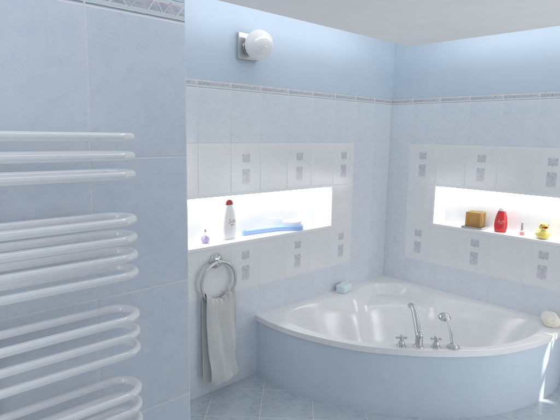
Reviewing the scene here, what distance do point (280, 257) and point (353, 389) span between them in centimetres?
104

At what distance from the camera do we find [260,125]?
3.28 metres

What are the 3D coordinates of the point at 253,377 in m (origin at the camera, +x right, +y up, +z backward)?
(-0.19, -1.20, -3.48)

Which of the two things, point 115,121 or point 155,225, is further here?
point 155,225

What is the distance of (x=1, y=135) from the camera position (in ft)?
2.79

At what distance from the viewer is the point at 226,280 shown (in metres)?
3.25

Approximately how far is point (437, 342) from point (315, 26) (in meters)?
2.33

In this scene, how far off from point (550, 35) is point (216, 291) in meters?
2.85

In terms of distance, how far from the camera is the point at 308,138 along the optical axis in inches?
142

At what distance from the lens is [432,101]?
399cm

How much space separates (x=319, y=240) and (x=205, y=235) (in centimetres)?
104

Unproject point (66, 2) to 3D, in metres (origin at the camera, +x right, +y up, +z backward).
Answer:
(-0.45, 0.44, -1.03)

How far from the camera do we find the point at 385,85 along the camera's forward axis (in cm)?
418

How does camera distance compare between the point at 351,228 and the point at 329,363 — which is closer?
the point at 329,363

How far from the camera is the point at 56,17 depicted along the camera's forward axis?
1015 mm

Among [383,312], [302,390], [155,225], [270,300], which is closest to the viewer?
[155,225]

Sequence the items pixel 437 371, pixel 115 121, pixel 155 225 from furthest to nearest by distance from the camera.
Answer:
pixel 437 371, pixel 155 225, pixel 115 121

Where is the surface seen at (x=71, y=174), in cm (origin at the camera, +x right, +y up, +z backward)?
(-41, 7, -95)

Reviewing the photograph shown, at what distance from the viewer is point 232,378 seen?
340 cm

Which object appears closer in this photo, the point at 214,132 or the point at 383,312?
the point at 214,132

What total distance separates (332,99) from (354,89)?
10.9 inches

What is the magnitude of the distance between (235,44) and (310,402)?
2359mm

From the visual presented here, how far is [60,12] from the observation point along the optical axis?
40.1 inches
